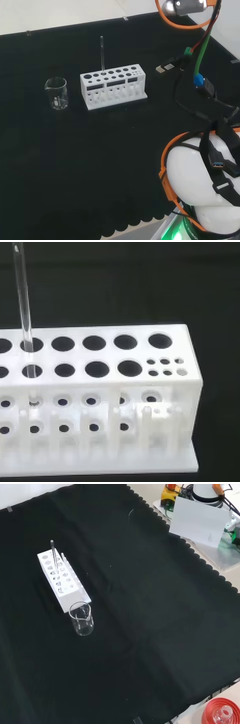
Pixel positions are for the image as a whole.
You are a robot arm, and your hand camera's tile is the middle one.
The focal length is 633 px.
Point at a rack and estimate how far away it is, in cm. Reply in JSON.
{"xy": [66, 449], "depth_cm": 58.6}
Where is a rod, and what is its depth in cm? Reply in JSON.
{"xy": [22, 281], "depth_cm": 50.8}
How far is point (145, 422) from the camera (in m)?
0.554
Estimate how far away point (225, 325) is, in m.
0.718
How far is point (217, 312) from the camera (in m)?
0.734
